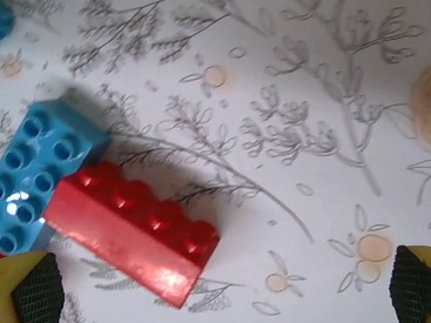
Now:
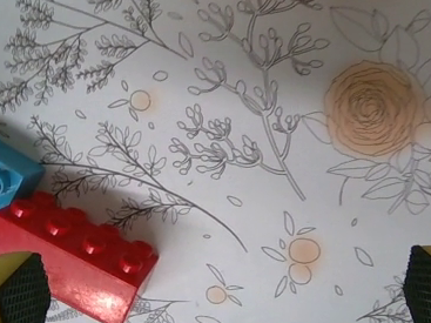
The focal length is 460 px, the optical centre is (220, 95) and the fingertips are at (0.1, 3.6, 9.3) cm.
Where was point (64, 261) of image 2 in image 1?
[129, 234]
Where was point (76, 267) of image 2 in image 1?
[141, 241]
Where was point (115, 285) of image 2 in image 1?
[179, 264]
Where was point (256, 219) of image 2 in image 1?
[326, 210]
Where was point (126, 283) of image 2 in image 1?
[191, 263]
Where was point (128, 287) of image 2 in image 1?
[193, 267]
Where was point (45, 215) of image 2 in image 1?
[112, 186]
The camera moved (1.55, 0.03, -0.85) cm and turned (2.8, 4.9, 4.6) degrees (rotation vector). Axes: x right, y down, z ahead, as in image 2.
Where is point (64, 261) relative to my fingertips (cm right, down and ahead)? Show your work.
Same point in image 1: (129, 234)
Lens distortion: small
Corrected for the turn = (129, 234) rotated by (-2.8, -4.9, -4.6) degrees = (98, 271)
Shift in x = 98 - 64 = 34 px
Pixels from centre = 98 - 220 = -122 px
Depth = (focal length * move right - pixels from centre * move ahead) / shift = (460 * 1.55 - (-122) * (-0.85)) / 34 = (713 - 103.7) / 34 = 609.3 / 34 = 17.9 cm
Right of the camera = (x - centre x) * depth / focal length = (64 - 220) * 17.9 / 460 = -6.1 cm
Down from the camera = (y - centre y) * depth / focal length = (261 - 95) * 17.9 / 460 = 6.5 cm
Offset = (right, down, depth) - fingertips = (-6.1, 6.5, 17.9) - (0.1, 3.6, 9.3) = (-6.2, 2.9, 8.6) cm
Between the fingers? no
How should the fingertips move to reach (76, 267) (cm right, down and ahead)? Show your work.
Same point in image 1: (141, 241)
Lens distortion: small
Corrected for the turn = (141, 241) rotated by (-2.8, -4.9, -4.6) degrees = (111, 277)
Shift in x = 111 - 76 = 35 px
Pixels from centre = 111 - 220 = -109 px
Depth = (focal length * move right - pixels from centre * move ahead) / shift = (460 * 1.55 - (-109) * (-0.85)) / 35 = (713 - 92.65) / 35 = 620.35 / 35 = 17.7 cm
Right of the camera = (x - centre x) * depth / focal length = (76 - 220) * 17.7 / 460 = -5.5 cm
Down from the camera = (y - centre y) * depth / focal length = (267 - 95) * 17.7 / 460 = 6.6 cm
Offset = (right, down, depth) - fingertips = (-5.5, 6.6, 17.7) - (0.1, 3.6, 9.3) = (-5.6, 3.0, 8.4) cm
Between the fingers? no
